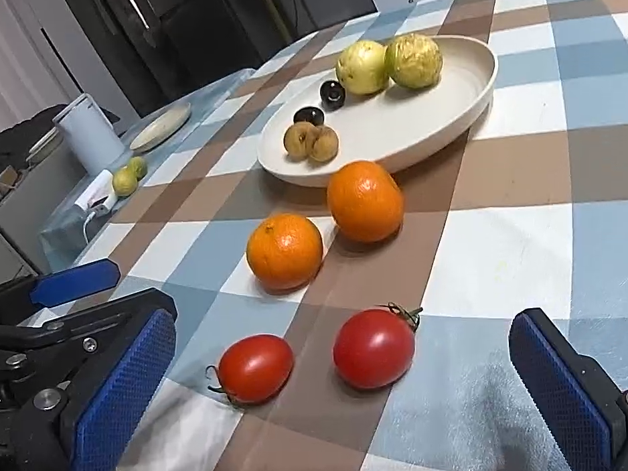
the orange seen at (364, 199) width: 3.6 centimetres
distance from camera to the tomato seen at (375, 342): 14.4 centimetres
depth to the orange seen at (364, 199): 20.1 centimetres
